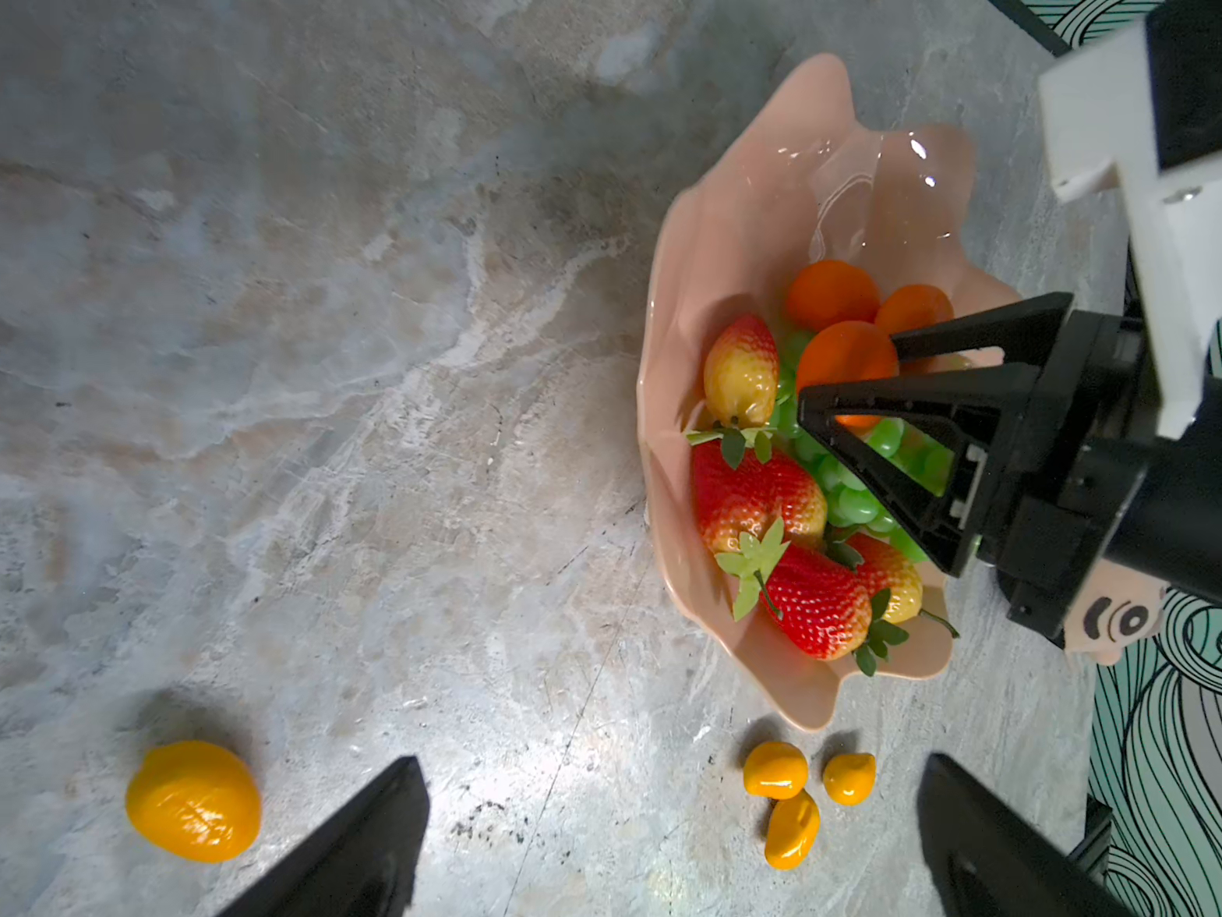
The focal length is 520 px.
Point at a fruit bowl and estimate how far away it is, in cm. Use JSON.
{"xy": [817, 186], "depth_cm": 23.3}
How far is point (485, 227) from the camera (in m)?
0.194
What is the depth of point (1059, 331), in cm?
16.5
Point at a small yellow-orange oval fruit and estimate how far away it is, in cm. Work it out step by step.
Pixel: (775, 771)
Edge pixels: (744, 764), (807, 775)
Size in pixels = sqrt((807 - 744)^2 + (775 - 764)^2) = 64 px
True size: about 3.5 cm
Distance from the camera = focal length * true size / size in pixels = 520 * 3.5 / 64 = 28.4 cm
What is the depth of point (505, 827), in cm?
21.6
